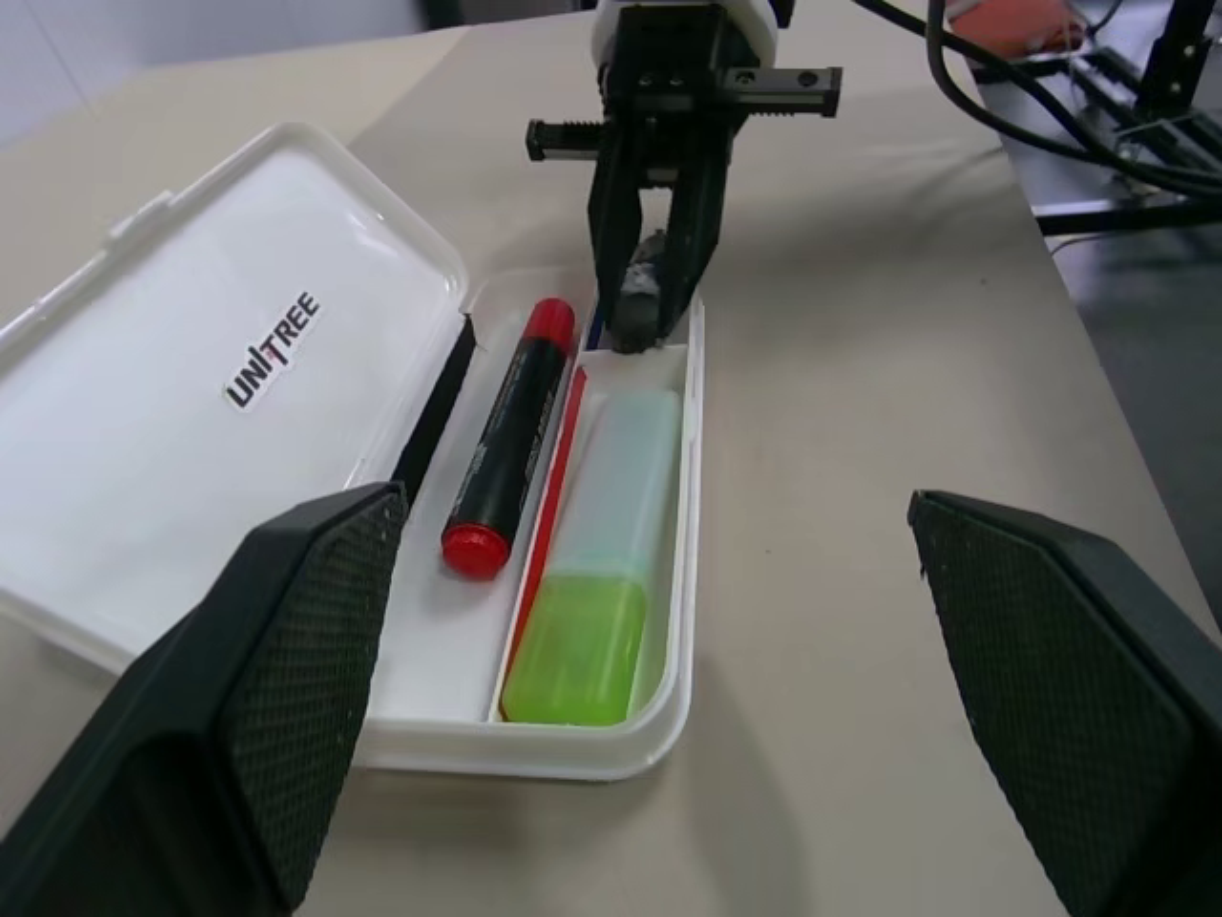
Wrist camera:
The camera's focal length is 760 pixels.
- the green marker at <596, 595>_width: 2.5 cm
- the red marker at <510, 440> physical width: 1.6 cm
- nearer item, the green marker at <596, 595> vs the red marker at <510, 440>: the green marker
